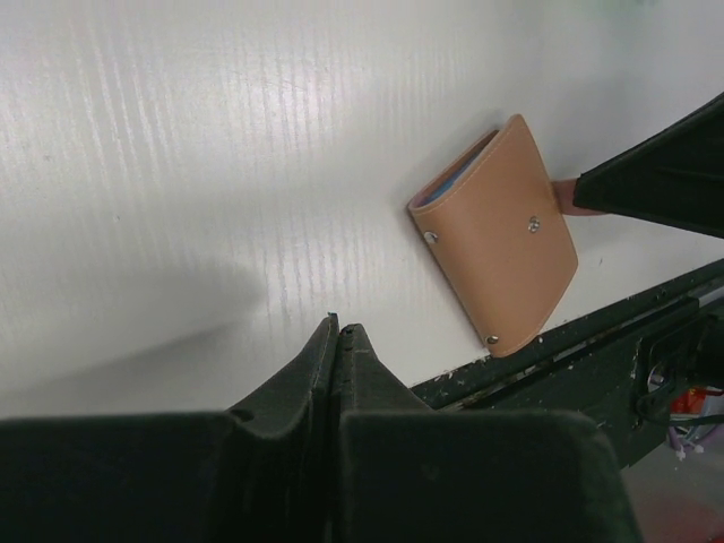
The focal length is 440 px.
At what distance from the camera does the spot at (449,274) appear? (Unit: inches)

8.4 in.

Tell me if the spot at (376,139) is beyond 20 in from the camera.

No.

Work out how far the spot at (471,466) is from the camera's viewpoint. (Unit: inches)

1.2 in.

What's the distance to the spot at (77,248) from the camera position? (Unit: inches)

5.5 in.

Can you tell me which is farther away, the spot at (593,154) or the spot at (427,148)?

The spot at (593,154).

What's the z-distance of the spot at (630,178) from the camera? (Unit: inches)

8.2 in.

